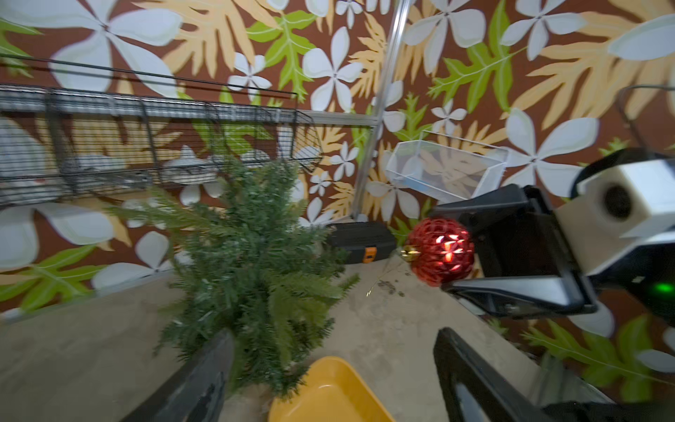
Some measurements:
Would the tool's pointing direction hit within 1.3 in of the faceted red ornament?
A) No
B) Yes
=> A
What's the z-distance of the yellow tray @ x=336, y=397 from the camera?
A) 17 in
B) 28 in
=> A
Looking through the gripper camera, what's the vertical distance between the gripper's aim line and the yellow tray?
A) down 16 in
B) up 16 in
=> A
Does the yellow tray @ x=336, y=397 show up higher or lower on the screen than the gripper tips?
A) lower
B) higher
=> A
